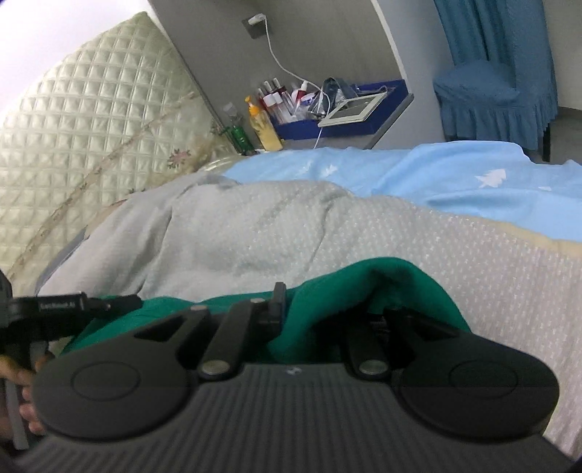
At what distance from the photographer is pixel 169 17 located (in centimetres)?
62.5

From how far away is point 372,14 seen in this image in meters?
0.64

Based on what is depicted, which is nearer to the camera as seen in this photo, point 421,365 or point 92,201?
point 421,365

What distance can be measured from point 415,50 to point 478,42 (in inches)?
23.59

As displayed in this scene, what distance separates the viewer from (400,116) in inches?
28.85

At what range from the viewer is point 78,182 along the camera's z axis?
1.825 feet

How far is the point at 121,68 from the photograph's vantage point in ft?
1.84

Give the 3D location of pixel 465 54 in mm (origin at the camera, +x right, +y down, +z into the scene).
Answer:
(929, -942, 995)

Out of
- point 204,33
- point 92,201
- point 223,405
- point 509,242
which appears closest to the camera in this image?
point 223,405

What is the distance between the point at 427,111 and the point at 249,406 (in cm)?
108.9

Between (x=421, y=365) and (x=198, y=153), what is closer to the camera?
(x=421, y=365)

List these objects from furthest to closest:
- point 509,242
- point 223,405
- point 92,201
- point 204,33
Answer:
point 204,33 → point 92,201 → point 509,242 → point 223,405

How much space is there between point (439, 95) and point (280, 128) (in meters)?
0.66

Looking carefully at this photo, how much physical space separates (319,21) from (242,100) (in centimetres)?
42.5

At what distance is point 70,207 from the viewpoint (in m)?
0.55

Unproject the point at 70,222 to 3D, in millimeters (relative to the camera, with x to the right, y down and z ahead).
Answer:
(-629, -14, 554)

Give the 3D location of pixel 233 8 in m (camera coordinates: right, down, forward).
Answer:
(-0.235, -0.857, 0.762)

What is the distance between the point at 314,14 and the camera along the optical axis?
747 mm

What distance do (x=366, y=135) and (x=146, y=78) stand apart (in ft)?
2.17

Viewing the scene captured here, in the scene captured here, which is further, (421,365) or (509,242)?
(509,242)

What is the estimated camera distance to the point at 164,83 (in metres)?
0.66

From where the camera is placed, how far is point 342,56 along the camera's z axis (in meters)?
0.82

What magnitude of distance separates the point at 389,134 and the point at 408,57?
404 mm
